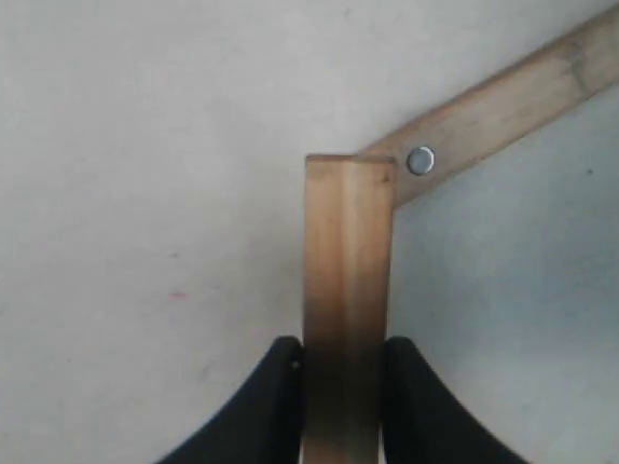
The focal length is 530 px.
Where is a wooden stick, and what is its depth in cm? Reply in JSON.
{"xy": [348, 191], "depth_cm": 9.8}
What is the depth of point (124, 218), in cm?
14.1
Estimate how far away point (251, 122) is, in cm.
13.9
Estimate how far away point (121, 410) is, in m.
0.157
